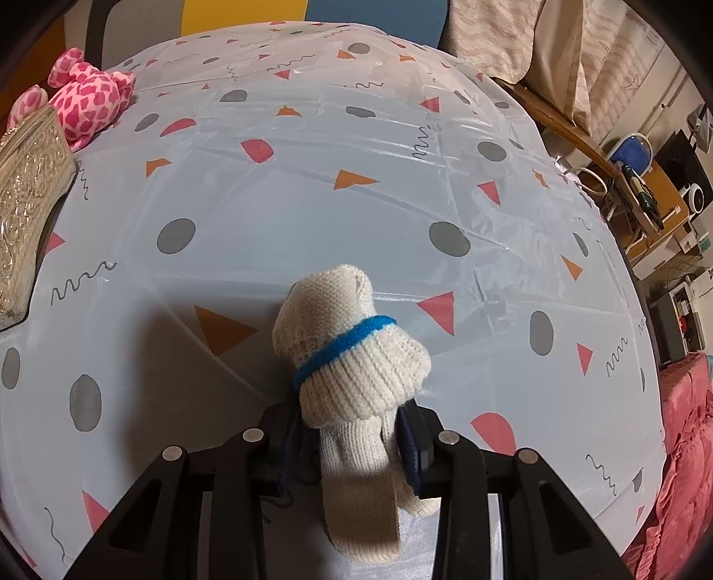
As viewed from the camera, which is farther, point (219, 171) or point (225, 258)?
point (219, 171)

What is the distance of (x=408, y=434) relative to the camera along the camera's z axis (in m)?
0.081

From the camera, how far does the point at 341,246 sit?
0.154m

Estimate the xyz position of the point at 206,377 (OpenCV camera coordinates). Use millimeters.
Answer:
(-68, 31, 113)

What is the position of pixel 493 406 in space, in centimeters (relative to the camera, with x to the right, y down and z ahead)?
(8.0, 5.2, 13.1)

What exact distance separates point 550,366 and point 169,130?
1.240 ft

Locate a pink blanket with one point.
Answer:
[686,446]

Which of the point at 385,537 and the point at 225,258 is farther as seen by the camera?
the point at 225,258

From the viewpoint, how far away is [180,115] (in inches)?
7.40

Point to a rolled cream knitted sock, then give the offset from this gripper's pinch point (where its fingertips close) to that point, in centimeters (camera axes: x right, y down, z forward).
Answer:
(357,379), offset (0.1, -1.5, -4.6)

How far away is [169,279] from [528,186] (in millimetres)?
332

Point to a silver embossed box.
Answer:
[27, 223]

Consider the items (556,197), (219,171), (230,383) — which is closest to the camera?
(230,383)

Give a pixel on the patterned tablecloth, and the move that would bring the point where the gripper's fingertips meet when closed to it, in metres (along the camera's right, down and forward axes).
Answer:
[312,201], offset (-0.025, -0.107, 0.035)

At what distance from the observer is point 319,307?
90 mm

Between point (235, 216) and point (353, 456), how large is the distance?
14.6cm

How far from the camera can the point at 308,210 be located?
0.161 m

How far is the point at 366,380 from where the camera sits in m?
0.083

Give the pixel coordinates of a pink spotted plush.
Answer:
(89, 107)

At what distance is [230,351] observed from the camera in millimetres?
121

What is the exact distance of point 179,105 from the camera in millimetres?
197

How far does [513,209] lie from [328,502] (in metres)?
0.255
